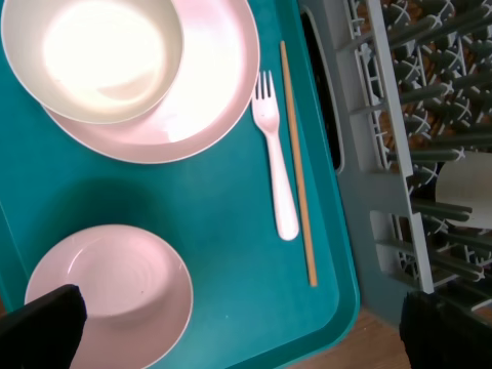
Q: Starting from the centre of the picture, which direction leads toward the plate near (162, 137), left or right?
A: left
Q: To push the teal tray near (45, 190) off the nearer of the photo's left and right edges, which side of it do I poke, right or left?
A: right
